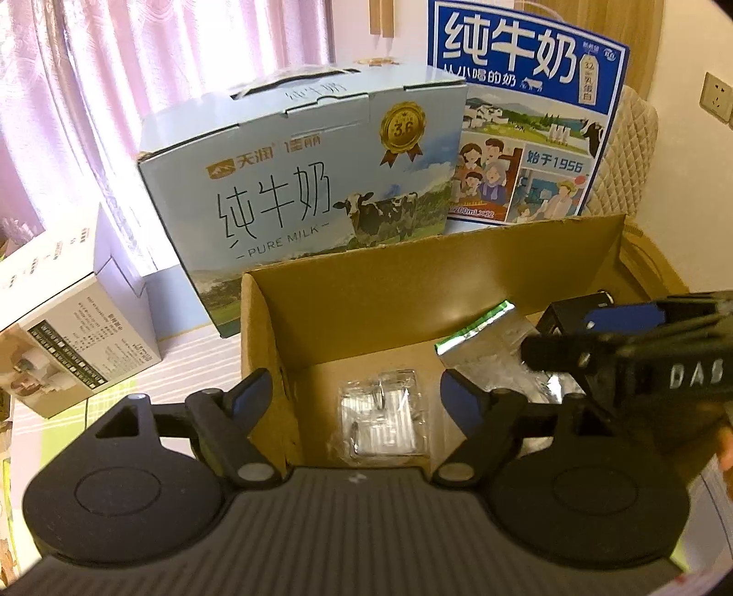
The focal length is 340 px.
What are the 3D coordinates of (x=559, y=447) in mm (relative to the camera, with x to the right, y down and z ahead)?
(46, 35, 61)

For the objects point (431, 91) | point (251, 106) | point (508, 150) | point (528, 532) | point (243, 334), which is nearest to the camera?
point (528, 532)

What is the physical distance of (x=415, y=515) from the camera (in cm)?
4.9

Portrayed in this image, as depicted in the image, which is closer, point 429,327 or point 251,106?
point 251,106

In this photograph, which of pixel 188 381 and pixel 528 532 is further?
pixel 188 381

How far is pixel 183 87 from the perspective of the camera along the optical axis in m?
0.857

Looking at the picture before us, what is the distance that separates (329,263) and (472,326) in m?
0.154

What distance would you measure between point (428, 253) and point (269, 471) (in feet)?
0.610

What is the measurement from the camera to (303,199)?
257mm

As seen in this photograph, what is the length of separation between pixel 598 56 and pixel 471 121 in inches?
6.80

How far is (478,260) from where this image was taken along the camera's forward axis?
240mm

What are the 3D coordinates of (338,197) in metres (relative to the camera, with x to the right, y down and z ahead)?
(-0.015, -0.077, 0.273)

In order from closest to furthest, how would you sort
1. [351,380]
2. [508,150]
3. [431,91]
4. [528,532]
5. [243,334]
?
[528,532]
[243,334]
[431,91]
[351,380]
[508,150]

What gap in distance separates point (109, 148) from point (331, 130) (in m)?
1.078

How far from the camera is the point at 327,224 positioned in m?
0.288

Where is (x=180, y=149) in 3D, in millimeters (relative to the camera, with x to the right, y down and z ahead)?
(-111, -89, 181)

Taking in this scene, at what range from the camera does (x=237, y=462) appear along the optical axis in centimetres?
6.2

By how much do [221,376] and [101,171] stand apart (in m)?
1.057

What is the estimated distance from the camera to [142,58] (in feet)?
2.333

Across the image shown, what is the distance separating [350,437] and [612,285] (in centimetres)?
28.8

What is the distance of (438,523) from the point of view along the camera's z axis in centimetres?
4.6

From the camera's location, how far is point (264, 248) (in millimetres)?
271

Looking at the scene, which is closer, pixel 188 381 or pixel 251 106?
pixel 251 106
